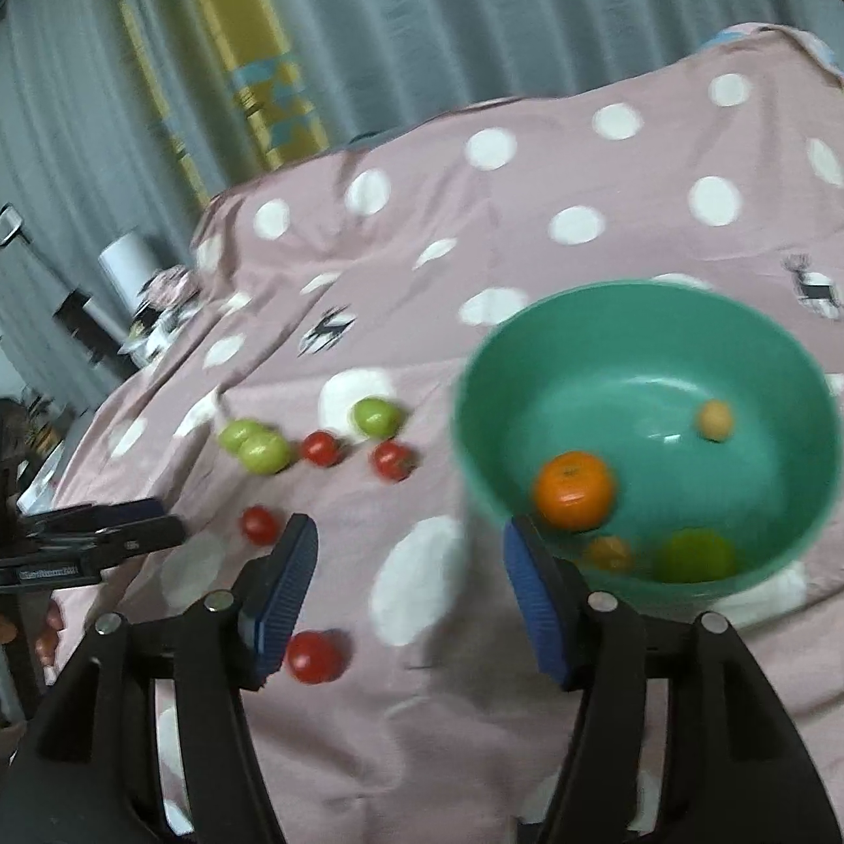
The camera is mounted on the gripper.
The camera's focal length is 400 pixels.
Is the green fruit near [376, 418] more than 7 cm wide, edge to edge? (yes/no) no
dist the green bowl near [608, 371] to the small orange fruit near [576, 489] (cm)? around 11.5 cm
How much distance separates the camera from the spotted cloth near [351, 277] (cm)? around 57.6 cm
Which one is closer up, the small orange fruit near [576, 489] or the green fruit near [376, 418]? the small orange fruit
